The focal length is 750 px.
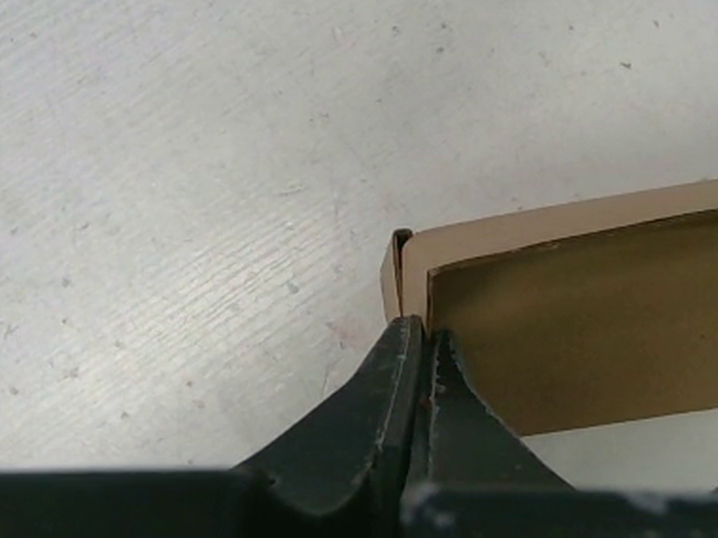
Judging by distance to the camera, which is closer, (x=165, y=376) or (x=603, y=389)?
(x=603, y=389)

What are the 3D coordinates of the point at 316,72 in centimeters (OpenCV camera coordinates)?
(-1.5, -7.1, 27.2)

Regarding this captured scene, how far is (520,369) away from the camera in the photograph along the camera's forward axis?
17.7 centimetres

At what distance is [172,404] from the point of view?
26.3cm

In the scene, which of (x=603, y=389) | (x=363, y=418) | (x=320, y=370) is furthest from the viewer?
(x=320, y=370)

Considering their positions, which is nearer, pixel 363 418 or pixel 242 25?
pixel 363 418

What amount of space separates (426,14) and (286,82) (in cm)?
5.8

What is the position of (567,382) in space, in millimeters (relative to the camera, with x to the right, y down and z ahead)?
(51, 28, 178)

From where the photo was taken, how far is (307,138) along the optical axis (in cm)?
27.0

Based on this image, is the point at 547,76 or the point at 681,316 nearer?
the point at 681,316

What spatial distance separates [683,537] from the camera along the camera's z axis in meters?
0.030

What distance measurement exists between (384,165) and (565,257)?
0.104 metres

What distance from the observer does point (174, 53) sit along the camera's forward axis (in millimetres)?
273

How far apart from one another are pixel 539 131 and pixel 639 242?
0.323 ft

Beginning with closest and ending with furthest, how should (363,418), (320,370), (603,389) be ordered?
(363,418), (603,389), (320,370)

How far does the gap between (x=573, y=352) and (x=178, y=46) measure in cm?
18.1

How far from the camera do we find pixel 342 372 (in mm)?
263

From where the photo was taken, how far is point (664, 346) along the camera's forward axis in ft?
0.587

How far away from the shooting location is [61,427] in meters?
0.263

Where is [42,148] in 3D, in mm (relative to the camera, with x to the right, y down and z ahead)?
(-109, -42, 271)

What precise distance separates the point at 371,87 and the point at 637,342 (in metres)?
0.141

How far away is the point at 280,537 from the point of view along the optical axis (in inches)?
1.67

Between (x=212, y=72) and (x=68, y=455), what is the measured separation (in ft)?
0.462
